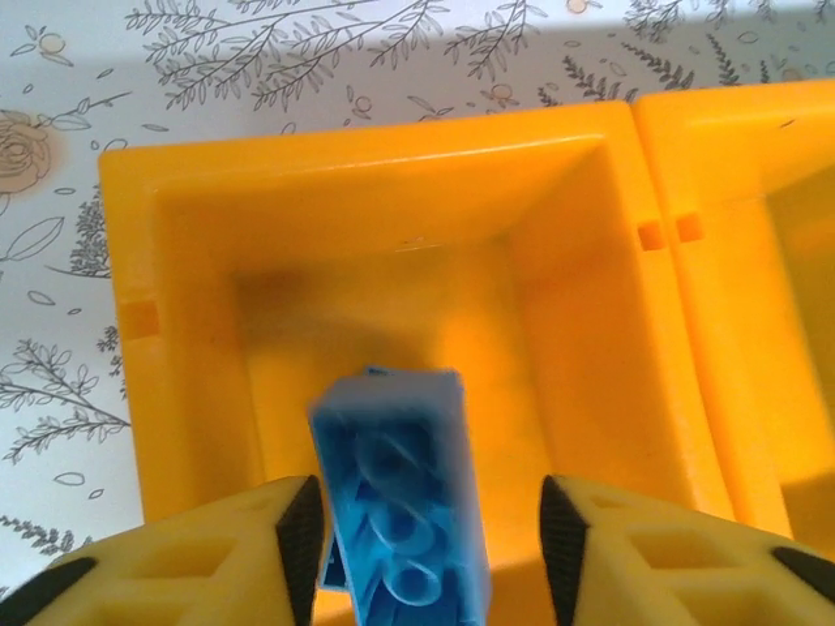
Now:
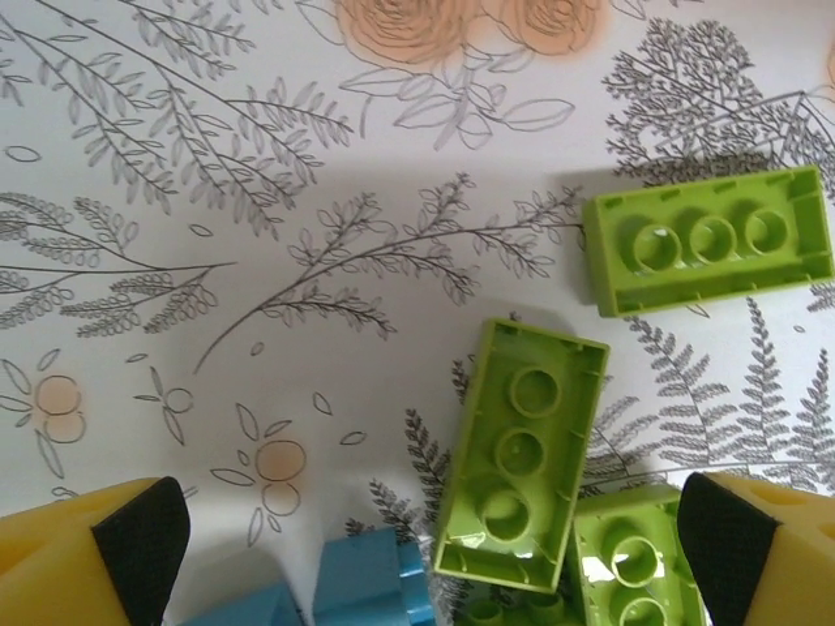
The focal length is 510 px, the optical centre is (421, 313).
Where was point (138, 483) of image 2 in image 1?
on the gripper
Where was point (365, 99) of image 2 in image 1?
out of view
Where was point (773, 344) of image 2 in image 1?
out of view
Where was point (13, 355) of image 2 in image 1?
out of view
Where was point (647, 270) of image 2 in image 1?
out of view
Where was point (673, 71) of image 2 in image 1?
out of view
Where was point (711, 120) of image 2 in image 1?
out of view
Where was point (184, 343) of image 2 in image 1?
out of view
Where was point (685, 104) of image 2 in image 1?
out of view
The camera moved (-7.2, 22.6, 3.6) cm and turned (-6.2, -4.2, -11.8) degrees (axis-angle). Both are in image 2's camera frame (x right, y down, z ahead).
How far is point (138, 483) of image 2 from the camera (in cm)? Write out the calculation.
Match in image 1: it moves with the camera, so can't triangulate
Depth by eye ~ 8.6 cm
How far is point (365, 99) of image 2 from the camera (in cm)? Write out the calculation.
Match in image 1: out of view, so can't triangulate
Depth by eye ~ 13.6 cm
